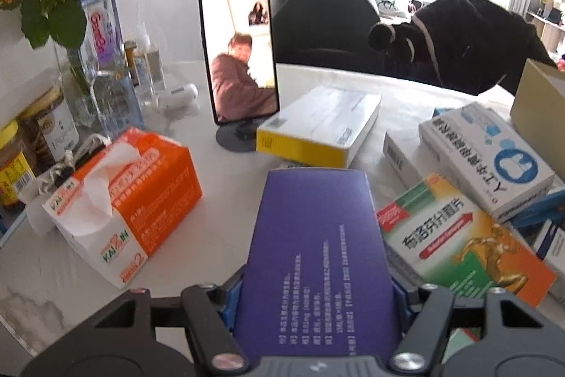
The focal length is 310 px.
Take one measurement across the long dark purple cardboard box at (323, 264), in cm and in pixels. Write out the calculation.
Actual span ≈ 5.6 cm
Endpoints: (247, 264), (386, 264)
Span in the image = 386 - 247 = 139 px
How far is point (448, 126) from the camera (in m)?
0.292
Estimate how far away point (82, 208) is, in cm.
18.8
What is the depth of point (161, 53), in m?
0.588
